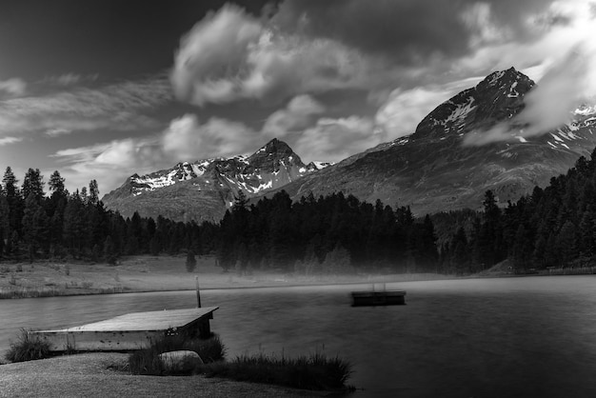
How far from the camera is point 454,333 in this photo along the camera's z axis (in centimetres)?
4453

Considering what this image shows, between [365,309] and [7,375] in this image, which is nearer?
[7,375]

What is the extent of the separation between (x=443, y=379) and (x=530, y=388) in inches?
171

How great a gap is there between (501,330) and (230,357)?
25.8 meters

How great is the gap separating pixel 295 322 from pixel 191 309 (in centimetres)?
1261

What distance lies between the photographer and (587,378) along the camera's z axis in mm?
27312

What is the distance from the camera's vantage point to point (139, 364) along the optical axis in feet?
76.5

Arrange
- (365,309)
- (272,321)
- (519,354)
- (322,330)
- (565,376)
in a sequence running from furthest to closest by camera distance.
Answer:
(365,309) → (272,321) → (322,330) → (519,354) → (565,376)

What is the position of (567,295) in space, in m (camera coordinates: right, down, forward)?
(43.13, 15.44, 79.75)

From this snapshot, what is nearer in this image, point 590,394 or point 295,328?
point 590,394

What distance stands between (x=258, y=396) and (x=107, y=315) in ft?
173

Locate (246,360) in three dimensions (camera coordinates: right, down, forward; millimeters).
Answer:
(-2602, 8094, 25031)

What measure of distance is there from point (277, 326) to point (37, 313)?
38398mm

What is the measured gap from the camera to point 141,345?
2989 cm

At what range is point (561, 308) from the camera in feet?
202

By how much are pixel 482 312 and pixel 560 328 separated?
1540 cm

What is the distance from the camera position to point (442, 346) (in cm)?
3809

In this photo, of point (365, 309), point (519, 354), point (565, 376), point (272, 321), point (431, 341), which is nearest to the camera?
point (565, 376)

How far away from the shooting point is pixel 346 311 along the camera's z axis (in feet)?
221

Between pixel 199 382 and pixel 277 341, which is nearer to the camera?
pixel 199 382

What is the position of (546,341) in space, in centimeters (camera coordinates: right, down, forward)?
(1949, 1114, 3906)

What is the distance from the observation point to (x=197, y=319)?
38.4 m

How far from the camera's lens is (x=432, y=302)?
78.5 m
